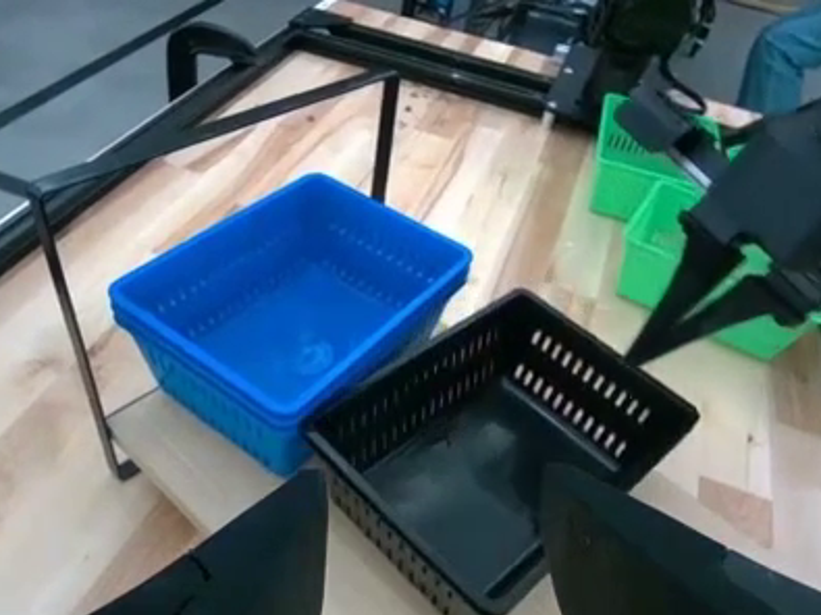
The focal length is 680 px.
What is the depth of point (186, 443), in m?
0.343
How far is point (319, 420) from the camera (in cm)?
28.9
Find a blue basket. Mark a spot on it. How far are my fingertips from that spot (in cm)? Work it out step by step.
Where the fingertips would meet: at (433, 498), depth ≈ 11.0 cm
Blue basket: at (289, 312), depth ≈ 39.0 cm
Forward = object depth - fingertip depth = 39.0 - 11.0 = 28.0 cm
Right of the fingertips ≈ -5.7 cm
Down from the fingertips ≈ -5.8 cm
Straight-line distance = √(forward² + right² + down²) = √(28.0² + (-5.7)² + (-5.8)²) = 29.2 cm
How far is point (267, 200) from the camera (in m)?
0.377
